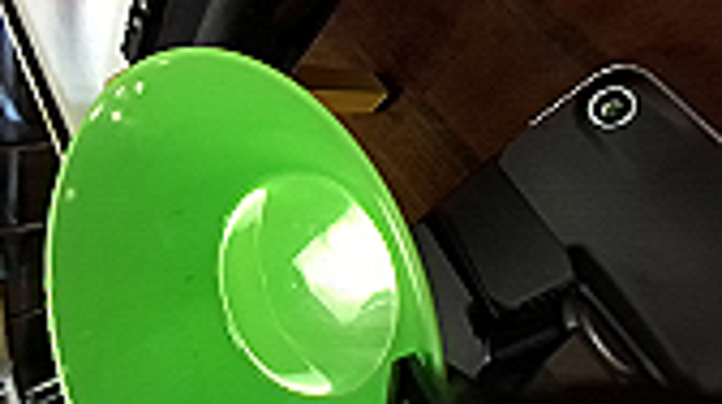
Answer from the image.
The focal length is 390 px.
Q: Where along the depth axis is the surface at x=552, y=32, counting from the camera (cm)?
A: 80.5 centimeters
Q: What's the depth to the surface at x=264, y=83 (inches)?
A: 5.3 inches
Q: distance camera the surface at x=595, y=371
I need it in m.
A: 0.467 meters
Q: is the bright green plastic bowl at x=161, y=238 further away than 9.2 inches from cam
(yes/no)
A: No
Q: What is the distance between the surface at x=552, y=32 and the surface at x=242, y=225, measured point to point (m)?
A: 0.843 meters
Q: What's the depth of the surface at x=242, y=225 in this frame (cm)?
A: 19.5 centimeters
